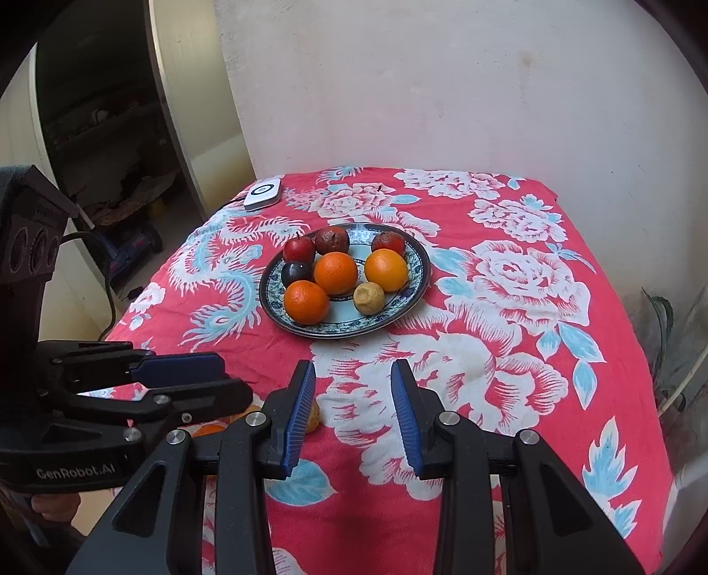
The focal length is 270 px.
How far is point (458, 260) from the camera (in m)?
0.243
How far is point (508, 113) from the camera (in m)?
0.308
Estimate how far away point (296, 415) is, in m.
0.083
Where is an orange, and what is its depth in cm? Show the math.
Position in the image: (384, 268)
Opposite edges: (368, 257), (406, 282)
Size in the image = √((406 - 368)² + (282 - 257)²) = 45 px
Real size ≈ 3.5 cm
Depth = focal length · real size / size in the image = 270 · 3.5 / 45 = 21.0 cm
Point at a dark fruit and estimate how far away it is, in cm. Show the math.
Position in the image: (330, 238)
Opposite edges: (314, 242), (348, 238)
Size in the image = √((348 - 314)² + (242 - 238)²) = 34 px
Real size ≈ 3.1 cm
Depth = focal length · real size / size in the image = 270 · 3.1 / 34 = 24.6 cm
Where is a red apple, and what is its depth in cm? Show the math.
Position in the image: (298, 248)
Opposite edges: (283, 247), (315, 251)
Size in the image = √((315 - 283)² + (251 - 247)²) = 32 px
Real size ≈ 3.0 cm
Depth = focal length · real size / size in the image = 270 · 3.0 / 32 = 25.3 cm
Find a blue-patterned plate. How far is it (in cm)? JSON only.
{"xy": [343, 322], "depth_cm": 20.2}
